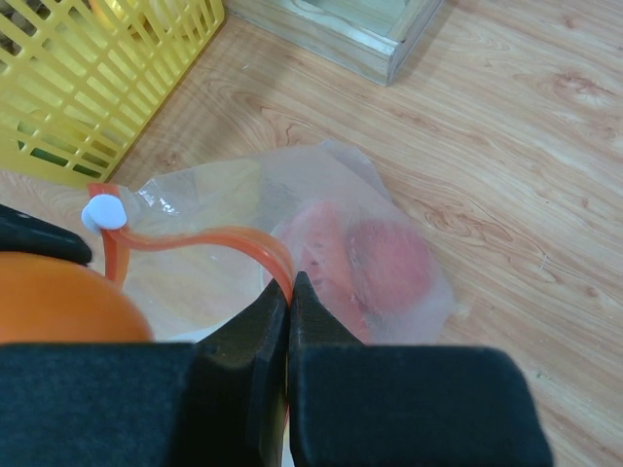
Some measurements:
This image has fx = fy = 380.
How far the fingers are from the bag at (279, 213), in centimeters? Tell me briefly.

approx 23.4 centimeters

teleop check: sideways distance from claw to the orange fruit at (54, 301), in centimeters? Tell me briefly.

Just about 5.4 centimeters to the left.

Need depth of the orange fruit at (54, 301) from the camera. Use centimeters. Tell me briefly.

Roughly 9.0 centimeters from the viewpoint.

